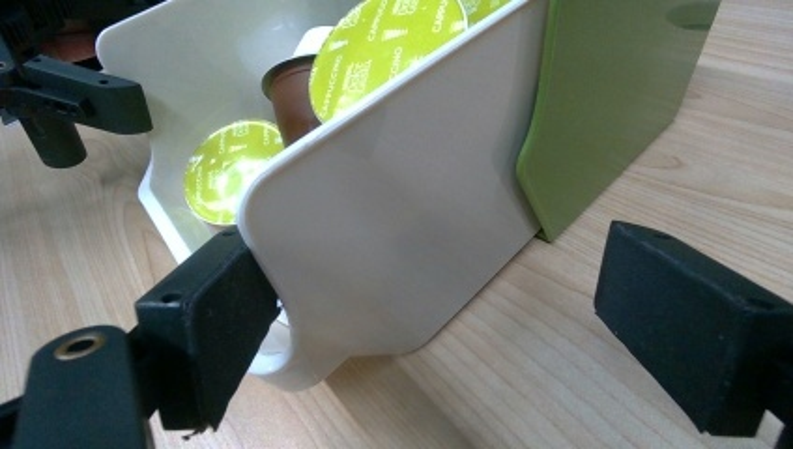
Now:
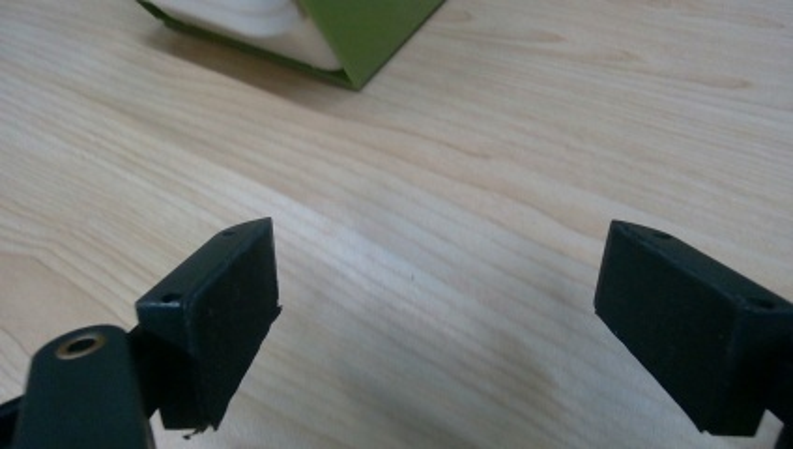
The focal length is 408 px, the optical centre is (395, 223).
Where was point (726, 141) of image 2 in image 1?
out of view
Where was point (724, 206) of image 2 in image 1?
out of view
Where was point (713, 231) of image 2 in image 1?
out of view
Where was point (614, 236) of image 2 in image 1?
on the gripper
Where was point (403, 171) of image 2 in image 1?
[597, 351]
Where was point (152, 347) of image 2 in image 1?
on the gripper
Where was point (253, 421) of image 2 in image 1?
out of view
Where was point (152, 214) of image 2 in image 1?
hidden
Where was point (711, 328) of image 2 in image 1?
on the gripper
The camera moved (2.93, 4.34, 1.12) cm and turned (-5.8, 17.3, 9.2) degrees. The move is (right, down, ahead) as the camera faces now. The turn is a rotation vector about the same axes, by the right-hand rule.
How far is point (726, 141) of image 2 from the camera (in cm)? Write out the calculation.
Same point in image 1: out of view, so can't triangulate
Depth by eye ≈ 16.3 cm
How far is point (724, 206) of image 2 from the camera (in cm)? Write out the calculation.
Same point in image 1: out of view, so can't triangulate
Depth by eye ≈ 14.6 cm
